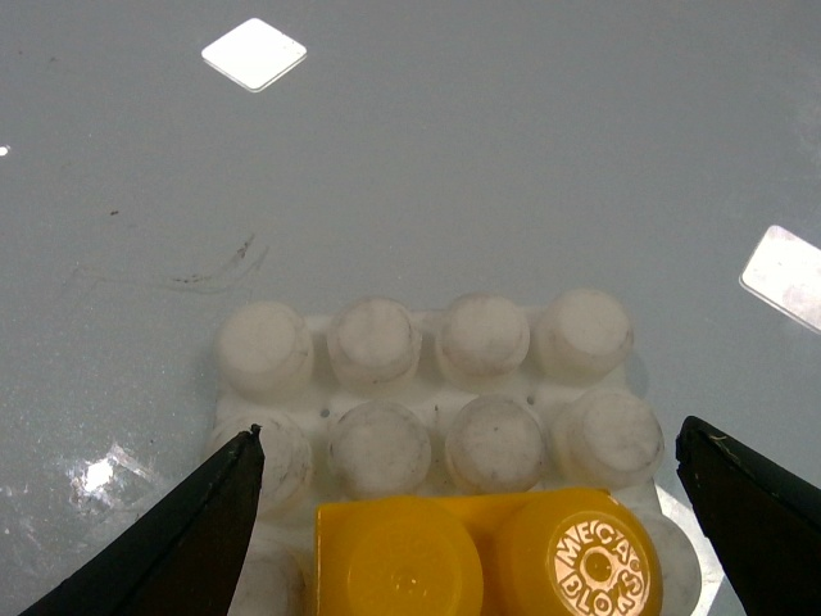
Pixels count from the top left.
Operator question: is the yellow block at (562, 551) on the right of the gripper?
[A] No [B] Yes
[B] Yes
